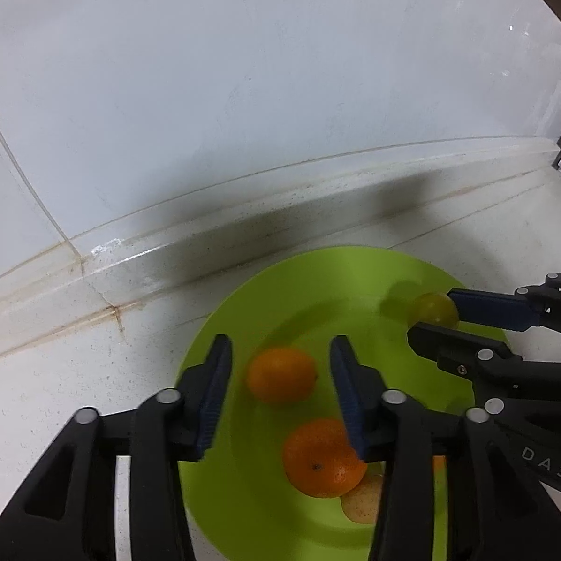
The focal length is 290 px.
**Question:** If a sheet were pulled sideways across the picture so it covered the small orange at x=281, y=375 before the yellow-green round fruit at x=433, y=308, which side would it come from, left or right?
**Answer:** left

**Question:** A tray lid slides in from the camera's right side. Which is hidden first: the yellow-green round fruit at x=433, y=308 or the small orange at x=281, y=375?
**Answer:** the yellow-green round fruit

